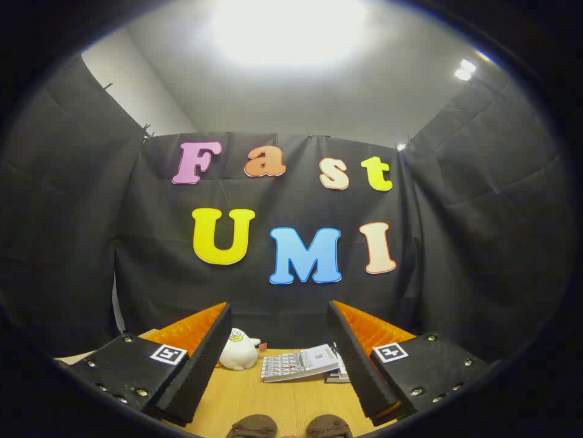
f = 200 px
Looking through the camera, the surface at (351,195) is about 108.9 cm away.
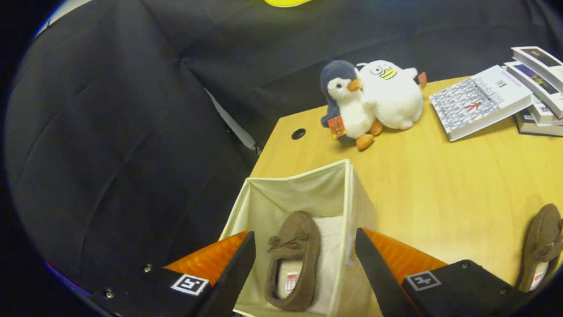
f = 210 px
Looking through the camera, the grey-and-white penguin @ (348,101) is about 43.9 cm away.
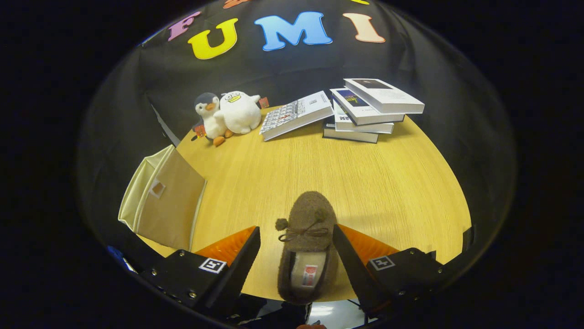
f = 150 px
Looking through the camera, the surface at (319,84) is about 68.2 cm away.
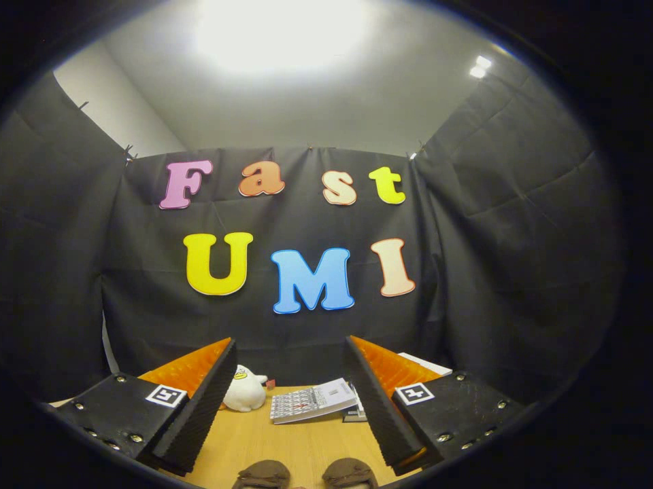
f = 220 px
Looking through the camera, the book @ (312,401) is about 48.7 cm away.
